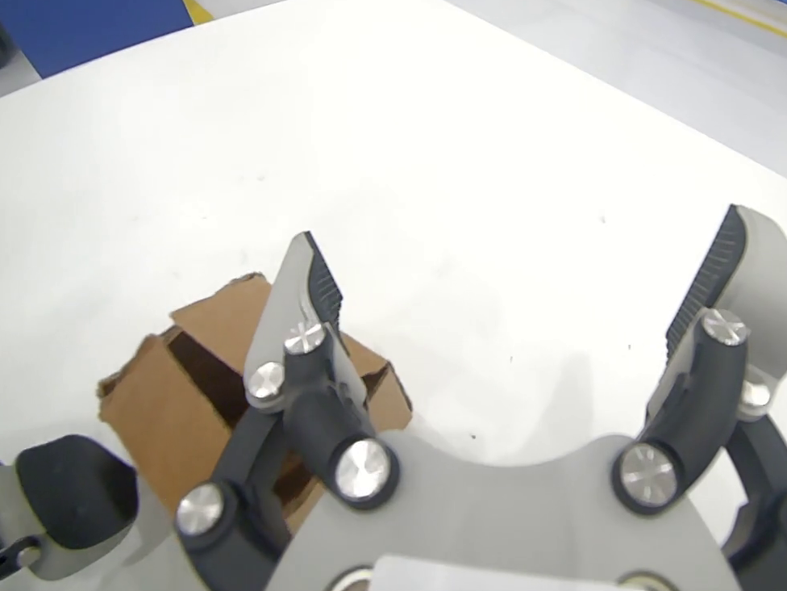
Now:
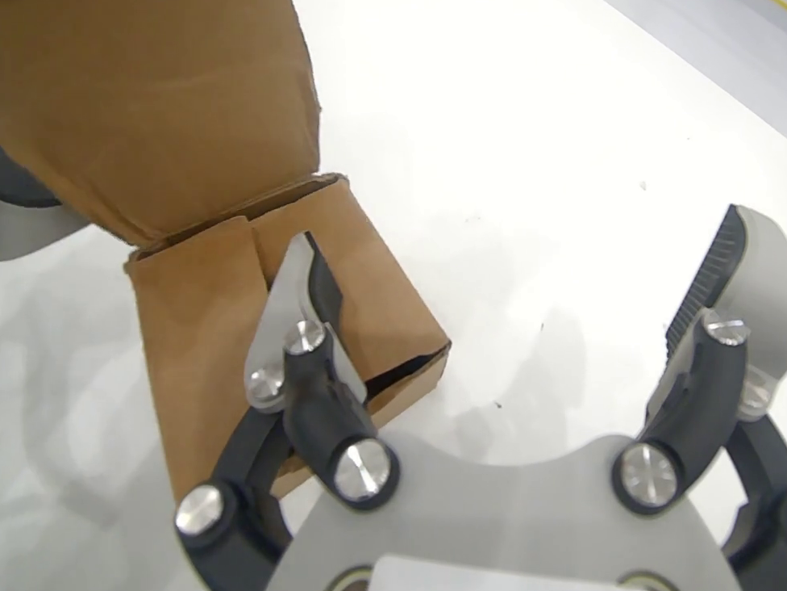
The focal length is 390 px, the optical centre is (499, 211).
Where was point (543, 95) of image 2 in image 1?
[506, 152]
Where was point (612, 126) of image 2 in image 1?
[572, 170]
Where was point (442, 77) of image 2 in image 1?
[415, 149]
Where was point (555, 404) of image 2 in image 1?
[530, 429]
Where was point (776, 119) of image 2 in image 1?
[774, 133]
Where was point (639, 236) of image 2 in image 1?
[603, 266]
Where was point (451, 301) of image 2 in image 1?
[431, 344]
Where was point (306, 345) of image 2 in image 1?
on the gripper
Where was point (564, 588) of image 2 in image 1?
on the gripper
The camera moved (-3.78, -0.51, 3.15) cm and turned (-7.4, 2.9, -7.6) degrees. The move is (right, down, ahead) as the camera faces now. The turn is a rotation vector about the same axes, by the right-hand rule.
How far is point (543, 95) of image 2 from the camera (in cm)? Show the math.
Same point in image 1: (506, 152)
Lens distortion: small
With the camera's turn undone = (506, 152) rotated by (7.4, -2.9, 7.6) degrees = (498, 99)
Shift in x = 498 - 543 = -45 px
Pixels from centre = 498 - 499 = -1 px
Depth = (focal length * move right - pixels from centre * move ahead) / shift = (390 * (-3.78) - (-1) * 3.15) / (-45) = (-1474.2 - (-3.15)) / (-45) = -1471.05 / (-45) = 32.7 cm
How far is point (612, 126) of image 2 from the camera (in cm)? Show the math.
Same point in image 1: (572, 170)
Lens distortion: small
With the camera's turn undone = (572, 170) rotated by (7.4, -2.9, 7.6) degrees = (561, 128)
Shift in x = 561 - 612 = -51 px
Pixels from centre = 561 - 499 = 62 px
Depth = (focal length * move right - pixels from centre * move ahead) / shift = (390 * (-3.78) - 62 * 3.15) / (-51) = (-1474.2 - 195.3) / (-51) = -1669.5 / (-51) = 32.7 cm
